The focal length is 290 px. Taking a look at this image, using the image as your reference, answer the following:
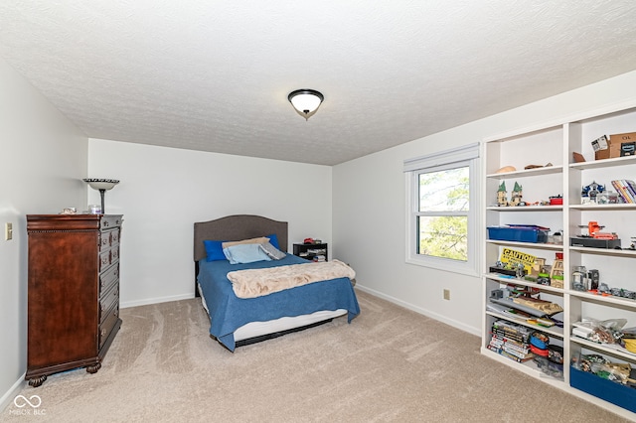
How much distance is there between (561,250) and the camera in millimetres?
2428

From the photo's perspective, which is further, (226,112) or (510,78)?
(226,112)

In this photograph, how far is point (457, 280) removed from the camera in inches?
133

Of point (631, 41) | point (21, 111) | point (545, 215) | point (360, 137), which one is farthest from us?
point (360, 137)

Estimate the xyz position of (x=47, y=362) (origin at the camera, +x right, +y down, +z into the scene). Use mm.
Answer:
(-2137, 1196, 2254)

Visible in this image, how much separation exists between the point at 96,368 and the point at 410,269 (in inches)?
141

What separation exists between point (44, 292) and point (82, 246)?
42 cm

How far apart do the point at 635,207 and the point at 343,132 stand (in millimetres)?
2649

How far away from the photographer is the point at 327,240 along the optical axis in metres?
5.85

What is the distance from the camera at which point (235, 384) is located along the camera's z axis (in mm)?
2250

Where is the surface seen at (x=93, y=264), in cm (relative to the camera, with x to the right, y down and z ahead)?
(-189, 45, 241)

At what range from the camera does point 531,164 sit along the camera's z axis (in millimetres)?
2746

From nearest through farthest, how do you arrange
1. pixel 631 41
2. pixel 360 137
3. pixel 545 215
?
pixel 631 41
pixel 545 215
pixel 360 137

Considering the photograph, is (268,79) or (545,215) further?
(545,215)

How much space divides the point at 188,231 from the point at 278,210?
158cm

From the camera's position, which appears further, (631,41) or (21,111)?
(21,111)

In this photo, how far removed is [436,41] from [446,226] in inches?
99.1

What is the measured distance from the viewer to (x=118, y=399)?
2.06 metres

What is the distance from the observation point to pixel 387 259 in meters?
4.44

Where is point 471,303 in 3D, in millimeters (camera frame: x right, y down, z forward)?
(1733, 1038, 3225)

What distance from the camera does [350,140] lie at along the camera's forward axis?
3951 millimetres

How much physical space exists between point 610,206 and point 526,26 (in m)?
1.40

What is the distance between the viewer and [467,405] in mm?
2004
